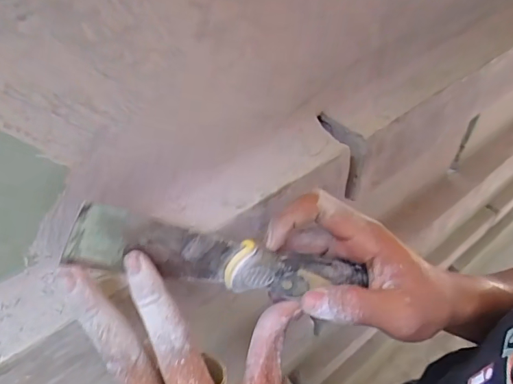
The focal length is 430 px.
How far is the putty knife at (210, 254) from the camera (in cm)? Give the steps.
Opposite edges: (71, 231), (368, 283)
True span parallel to the image plane ~ 17.2 cm
Apparent span = sqrt((368 - 71)**2 + (283 - 231)**2) = 302 px
Distance = focal length * true span / apparent span = 430 * 17.2 / 302 = 24.5 cm
